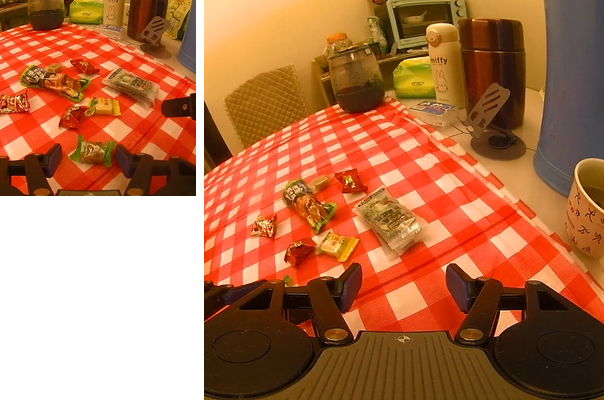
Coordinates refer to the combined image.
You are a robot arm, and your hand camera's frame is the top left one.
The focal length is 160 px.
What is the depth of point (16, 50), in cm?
36.1
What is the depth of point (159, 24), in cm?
32.7
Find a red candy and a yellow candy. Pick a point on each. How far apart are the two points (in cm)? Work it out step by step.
Red candy: pixel (71, 116), depth: about 18.8 cm
Yellow candy: pixel (103, 106), depth: about 20.9 cm
Offset across the image: about 4.1 cm
Depth offset = 20.9 - 18.8 = 2.1 cm
Straight-line distance = sqrt(offset across the image^2 + depth offset^2) = sqrt(4.1^2 + 2.1^2) = 4.6 cm
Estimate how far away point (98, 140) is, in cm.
18.3
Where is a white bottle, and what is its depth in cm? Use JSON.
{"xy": [113, 2], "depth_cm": 41.4}
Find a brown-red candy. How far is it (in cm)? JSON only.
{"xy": [13, 103], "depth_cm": 20.8}
